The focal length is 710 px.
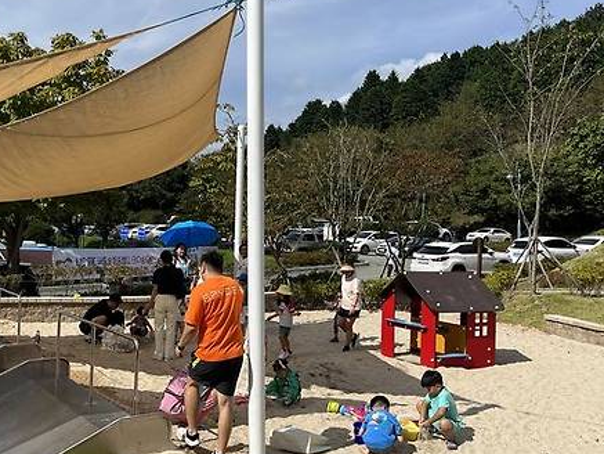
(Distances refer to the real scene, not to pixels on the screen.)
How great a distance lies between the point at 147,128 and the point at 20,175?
1444 mm

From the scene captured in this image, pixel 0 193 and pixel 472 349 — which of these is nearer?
pixel 0 193

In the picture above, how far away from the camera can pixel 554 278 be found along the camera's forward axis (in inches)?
694

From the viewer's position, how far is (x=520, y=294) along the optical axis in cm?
1577

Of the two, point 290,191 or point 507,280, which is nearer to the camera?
point 507,280

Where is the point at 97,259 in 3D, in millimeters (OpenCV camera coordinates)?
(-5134, 819, 17589)

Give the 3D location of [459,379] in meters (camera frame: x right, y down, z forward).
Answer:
(2.00, 1.95, 9.39)

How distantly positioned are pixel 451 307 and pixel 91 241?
30.3 metres

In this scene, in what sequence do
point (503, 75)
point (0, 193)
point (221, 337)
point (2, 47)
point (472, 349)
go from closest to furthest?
point (221, 337)
point (0, 193)
point (472, 349)
point (2, 47)
point (503, 75)

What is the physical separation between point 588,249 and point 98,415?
26.5 m

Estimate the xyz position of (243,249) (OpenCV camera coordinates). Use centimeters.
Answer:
(-89, 35, 1090)

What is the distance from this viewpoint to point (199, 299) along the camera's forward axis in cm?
532

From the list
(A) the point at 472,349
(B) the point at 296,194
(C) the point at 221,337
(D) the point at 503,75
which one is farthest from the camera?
(D) the point at 503,75

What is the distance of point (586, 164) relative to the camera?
1363 inches

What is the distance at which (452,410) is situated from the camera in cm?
647

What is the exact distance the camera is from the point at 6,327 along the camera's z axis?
37.3 ft

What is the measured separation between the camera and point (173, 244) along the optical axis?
776 inches

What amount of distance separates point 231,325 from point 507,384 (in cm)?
506

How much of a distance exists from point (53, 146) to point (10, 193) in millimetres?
2087

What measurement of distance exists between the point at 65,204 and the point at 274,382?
8526 mm

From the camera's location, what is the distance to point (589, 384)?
9.33 m

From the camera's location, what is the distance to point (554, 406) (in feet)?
26.6

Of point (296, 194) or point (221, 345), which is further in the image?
point (296, 194)
